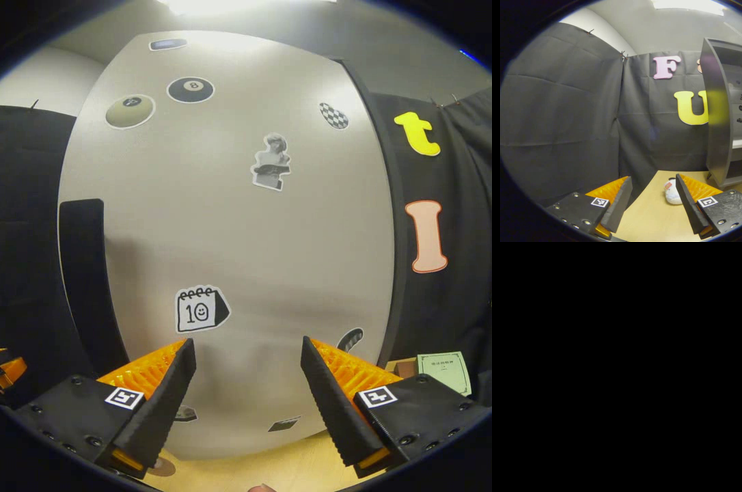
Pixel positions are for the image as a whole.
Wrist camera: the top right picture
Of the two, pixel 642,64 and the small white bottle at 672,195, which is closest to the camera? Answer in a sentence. Looking at pixel 642,64 and the small white bottle at 672,195, what sits nearer the lens is the small white bottle at 672,195.
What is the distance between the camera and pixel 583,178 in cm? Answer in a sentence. The estimated depth of pixel 583,178 from the camera is 70.4 cm.
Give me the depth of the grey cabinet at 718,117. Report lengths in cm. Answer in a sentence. The camera sees the grey cabinet at 718,117 at a depth of 37.8 cm.
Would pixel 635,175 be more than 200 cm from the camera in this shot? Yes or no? No.
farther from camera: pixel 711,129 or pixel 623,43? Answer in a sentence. Of pixel 711,129 and pixel 623,43, the one with the larger depth is pixel 623,43.
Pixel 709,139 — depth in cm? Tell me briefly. The picture puts pixel 709,139 at a depth of 52.8 cm.
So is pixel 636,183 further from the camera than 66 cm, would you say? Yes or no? Yes.
